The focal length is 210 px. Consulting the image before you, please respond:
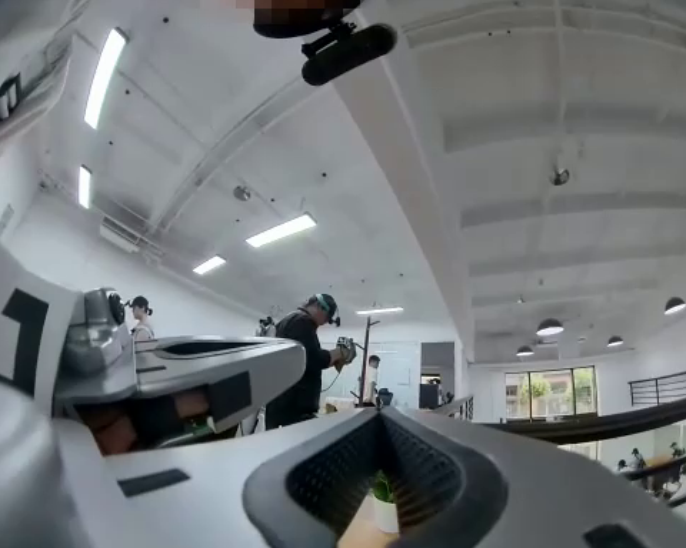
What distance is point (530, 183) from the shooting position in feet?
6.90

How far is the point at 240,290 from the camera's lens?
6.20 m

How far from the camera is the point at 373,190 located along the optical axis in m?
2.92

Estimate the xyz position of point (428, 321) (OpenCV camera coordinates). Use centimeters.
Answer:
(228.2, 127.3, 541.8)

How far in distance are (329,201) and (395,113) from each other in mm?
2526

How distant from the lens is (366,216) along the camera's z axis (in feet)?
11.10

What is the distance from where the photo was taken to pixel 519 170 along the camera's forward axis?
2.03m

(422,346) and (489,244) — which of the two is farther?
(422,346)

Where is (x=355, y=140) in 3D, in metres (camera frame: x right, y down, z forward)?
(0.099, -1.532, 2.330)

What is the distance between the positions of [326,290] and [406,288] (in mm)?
2170

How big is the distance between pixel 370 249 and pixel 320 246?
0.97 m

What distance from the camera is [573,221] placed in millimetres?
2231

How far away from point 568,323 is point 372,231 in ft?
20.23

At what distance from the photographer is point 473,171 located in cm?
227.6

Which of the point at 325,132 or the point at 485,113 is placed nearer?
the point at 485,113

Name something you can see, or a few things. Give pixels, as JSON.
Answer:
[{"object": "headset", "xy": [335, 320]}]

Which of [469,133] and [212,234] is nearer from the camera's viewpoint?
[469,133]

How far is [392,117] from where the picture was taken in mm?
796
